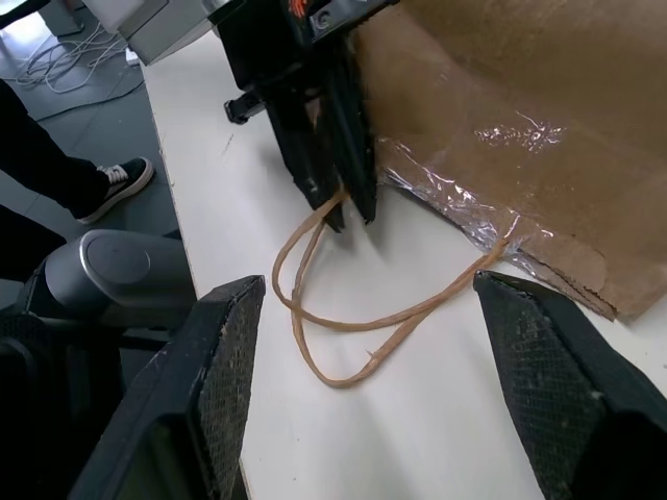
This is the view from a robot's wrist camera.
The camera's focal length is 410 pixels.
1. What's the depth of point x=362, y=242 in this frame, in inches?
Close to 8.4 in.
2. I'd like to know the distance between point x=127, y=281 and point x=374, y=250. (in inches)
I'd say 10.1 in.
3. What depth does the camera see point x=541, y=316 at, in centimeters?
Point x=541, y=316 sits about 7.2 cm away.
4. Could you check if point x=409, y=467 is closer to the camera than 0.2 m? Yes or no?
Yes
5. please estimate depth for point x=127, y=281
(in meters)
The camera is 0.363 m from point x=127, y=281.
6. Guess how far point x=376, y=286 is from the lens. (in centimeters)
20.1 cm.
